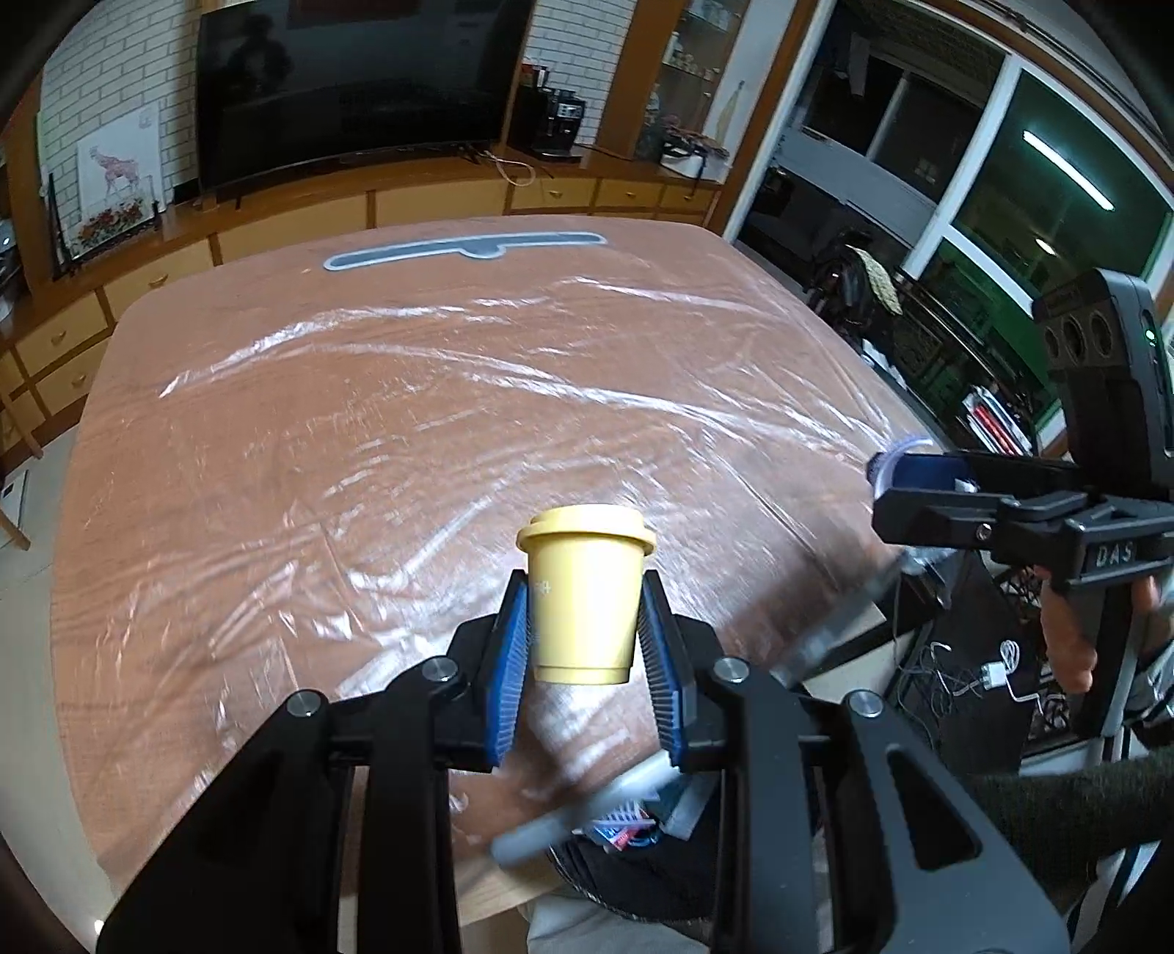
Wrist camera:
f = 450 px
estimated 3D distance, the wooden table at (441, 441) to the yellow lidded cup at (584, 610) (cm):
14.8
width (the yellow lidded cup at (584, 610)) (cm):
2.6
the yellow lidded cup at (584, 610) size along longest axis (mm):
41
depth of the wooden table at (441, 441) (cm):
21.7
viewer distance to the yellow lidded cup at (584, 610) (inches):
3.8
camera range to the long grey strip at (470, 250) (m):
0.344
